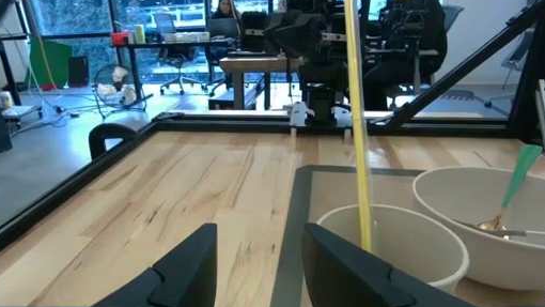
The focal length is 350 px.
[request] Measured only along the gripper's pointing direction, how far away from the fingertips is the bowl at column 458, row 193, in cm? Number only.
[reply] 24.6
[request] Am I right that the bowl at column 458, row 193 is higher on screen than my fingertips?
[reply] yes
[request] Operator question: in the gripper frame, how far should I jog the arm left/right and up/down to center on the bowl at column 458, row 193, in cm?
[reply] right by 23.4 / down by 8.2
